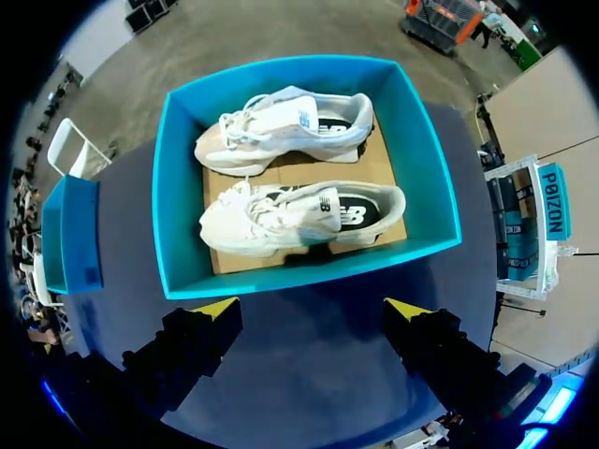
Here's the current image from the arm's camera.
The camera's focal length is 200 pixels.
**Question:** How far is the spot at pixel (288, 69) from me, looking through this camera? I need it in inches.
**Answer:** 9

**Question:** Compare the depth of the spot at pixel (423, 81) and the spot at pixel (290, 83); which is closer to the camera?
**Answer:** spot at pixel (290, 83)

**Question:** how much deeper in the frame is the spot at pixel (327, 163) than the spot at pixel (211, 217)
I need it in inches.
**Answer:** 3

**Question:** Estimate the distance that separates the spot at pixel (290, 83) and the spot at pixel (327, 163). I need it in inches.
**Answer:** 6

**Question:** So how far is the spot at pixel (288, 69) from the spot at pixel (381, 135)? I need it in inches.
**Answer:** 9

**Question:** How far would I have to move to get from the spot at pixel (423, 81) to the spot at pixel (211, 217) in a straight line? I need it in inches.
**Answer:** 25

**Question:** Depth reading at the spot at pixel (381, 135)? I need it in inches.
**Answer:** 13

